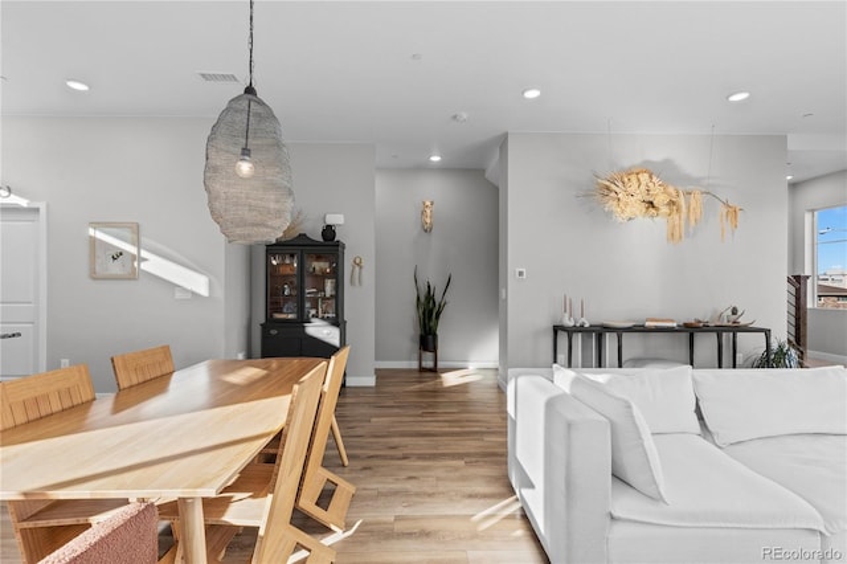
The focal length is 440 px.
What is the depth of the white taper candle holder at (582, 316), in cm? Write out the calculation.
Opposite edges: (583, 298), (580, 326)
Actual size ~ 29.2 cm
Apparent size = sqrt((583 - 580)**2 + (326 - 298)**2) = 28 px
Distance = focal length * actual size / apparent size = 440 * 29.2 / 28 = 458.9 cm
